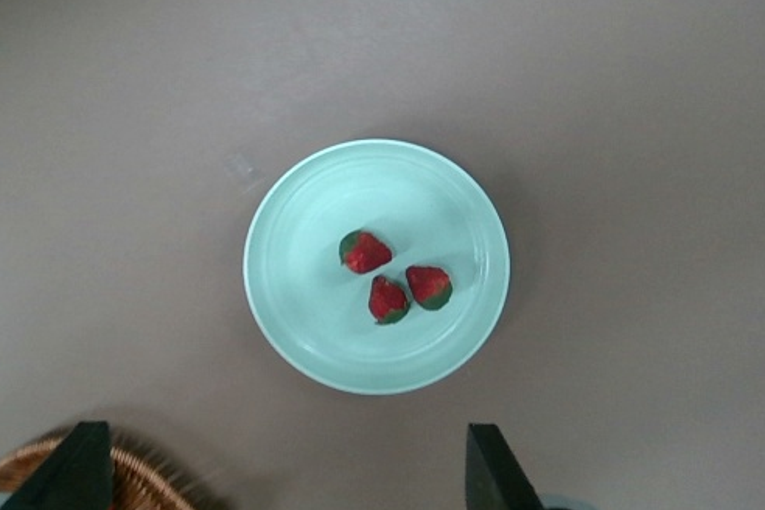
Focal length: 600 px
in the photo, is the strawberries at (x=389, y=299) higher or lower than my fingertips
higher
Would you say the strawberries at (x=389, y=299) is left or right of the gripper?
right
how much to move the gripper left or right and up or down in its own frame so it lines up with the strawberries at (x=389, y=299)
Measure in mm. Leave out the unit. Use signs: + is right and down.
[55, 28]
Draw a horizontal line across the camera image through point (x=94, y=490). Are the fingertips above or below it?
above
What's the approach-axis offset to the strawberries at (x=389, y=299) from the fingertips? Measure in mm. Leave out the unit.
275
